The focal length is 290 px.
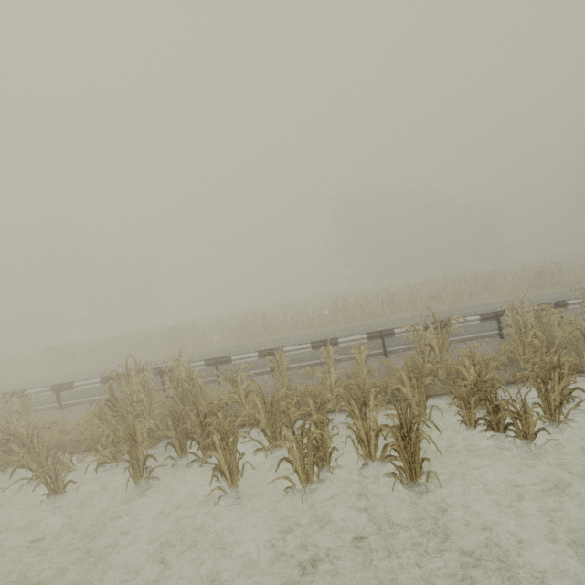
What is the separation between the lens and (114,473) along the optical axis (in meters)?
6.83

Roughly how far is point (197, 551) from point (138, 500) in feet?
7.64

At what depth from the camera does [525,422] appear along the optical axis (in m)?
4.94

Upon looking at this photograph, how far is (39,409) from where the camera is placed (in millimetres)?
11227

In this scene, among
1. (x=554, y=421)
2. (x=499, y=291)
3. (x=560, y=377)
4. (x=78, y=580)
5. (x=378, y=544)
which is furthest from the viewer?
(x=499, y=291)

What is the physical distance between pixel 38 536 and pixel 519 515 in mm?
8321

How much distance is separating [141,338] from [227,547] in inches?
796

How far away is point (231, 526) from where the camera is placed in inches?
195

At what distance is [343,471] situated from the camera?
5.88 metres

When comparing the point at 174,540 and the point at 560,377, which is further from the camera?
the point at 560,377

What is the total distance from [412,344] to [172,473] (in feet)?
28.4

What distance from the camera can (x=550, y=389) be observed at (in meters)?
5.25

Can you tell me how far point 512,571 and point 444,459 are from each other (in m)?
2.23

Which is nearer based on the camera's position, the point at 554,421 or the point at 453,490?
the point at 453,490

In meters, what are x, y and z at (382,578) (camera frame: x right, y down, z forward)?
(1.13, 3.60, 3.69)

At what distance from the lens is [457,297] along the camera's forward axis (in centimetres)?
2014

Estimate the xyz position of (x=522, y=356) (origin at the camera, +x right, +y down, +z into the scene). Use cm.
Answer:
(585, 164, 745)

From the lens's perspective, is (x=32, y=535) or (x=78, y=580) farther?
(x=32, y=535)

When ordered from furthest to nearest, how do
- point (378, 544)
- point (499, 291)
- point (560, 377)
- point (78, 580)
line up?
point (499, 291), point (560, 377), point (78, 580), point (378, 544)
